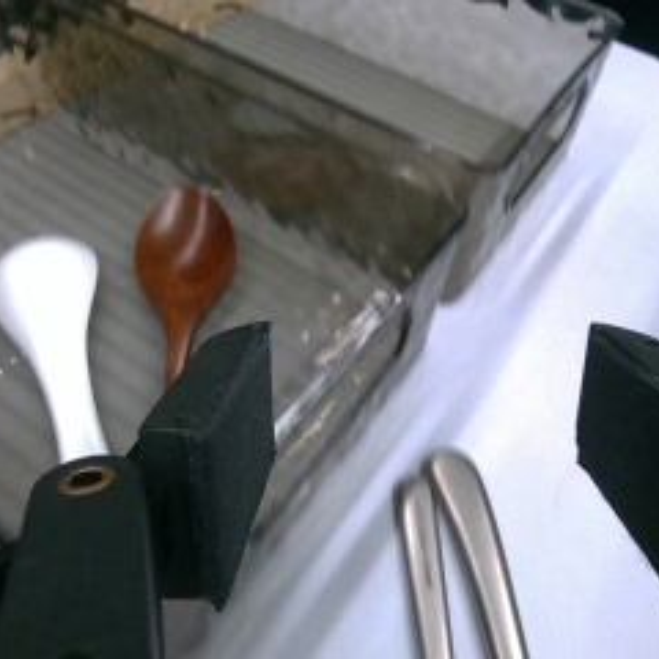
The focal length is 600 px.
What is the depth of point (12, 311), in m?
0.229
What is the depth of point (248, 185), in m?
0.264
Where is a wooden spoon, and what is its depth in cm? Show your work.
Pixel: (185, 251)
Edge pixels: (141, 285), (226, 285)
Apparent span = 226 − 141 = 85 px
Physical span ≈ 3.3 cm
Distance = focal length × physical span / apparent span = 600 × 3.3 / 85 = 23.3 cm
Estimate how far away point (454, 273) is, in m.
0.254
